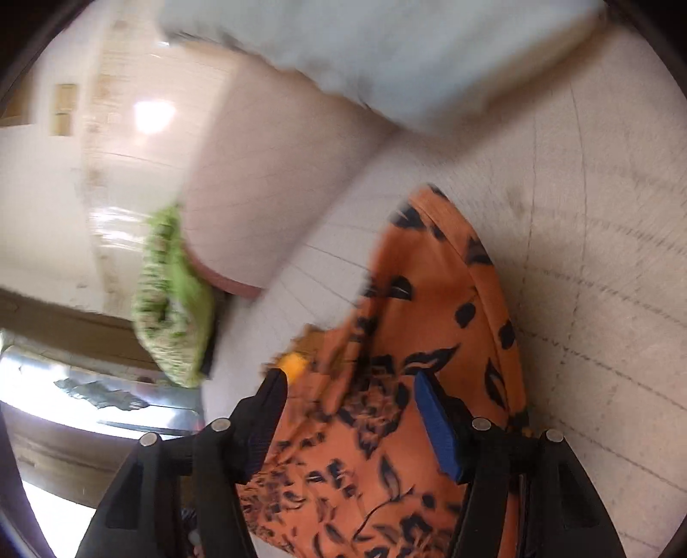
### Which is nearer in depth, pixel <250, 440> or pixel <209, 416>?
Pixel <250, 440>

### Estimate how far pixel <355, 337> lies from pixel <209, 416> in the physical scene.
~79.7 cm

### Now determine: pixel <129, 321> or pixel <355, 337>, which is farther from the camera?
Pixel <129, 321>

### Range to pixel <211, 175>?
~31.7 cm

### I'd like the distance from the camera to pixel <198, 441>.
~6.4 cm

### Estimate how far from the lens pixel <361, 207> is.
~28.2 cm

